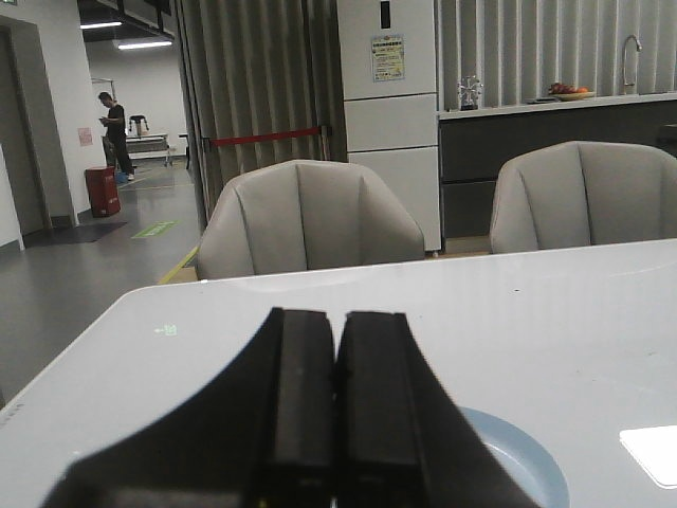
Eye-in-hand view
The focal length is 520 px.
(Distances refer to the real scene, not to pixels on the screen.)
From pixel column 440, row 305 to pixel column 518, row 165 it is 525 millimetres.
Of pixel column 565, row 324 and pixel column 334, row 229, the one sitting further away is pixel column 334, row 229.
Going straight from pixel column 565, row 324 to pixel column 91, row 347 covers 599 millimetres.
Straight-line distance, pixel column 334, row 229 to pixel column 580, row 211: 527 millimetres.
